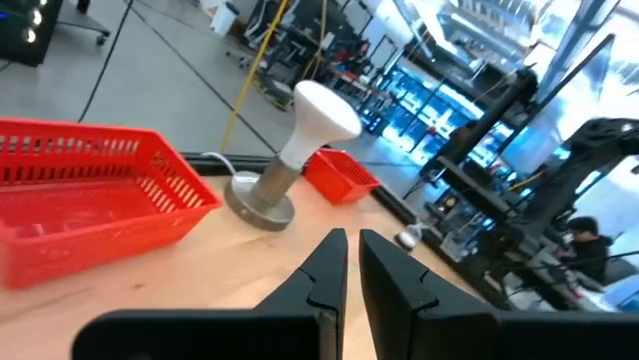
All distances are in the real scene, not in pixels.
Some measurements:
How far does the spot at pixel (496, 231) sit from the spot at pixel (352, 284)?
423 millimeters
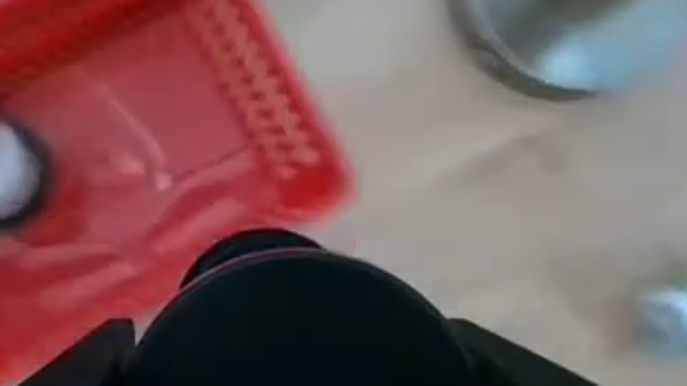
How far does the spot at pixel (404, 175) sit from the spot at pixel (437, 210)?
19 millimeters
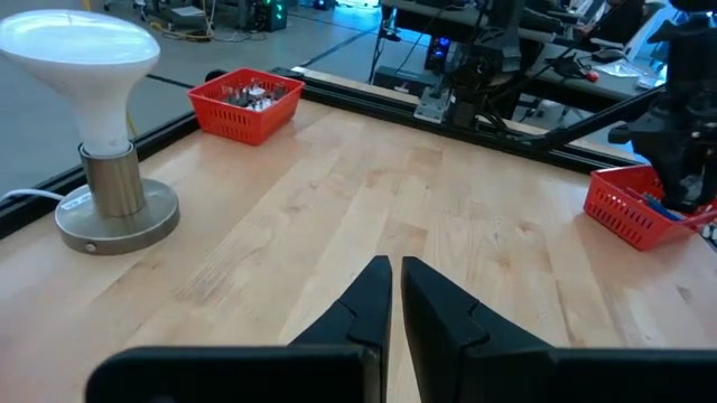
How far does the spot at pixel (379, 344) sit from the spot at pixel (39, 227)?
391 millimeters
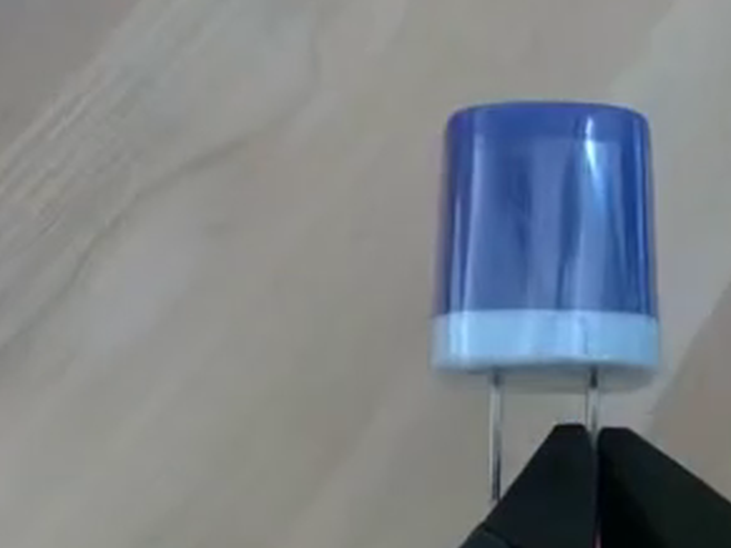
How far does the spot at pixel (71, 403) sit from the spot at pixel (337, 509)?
55 millimeters
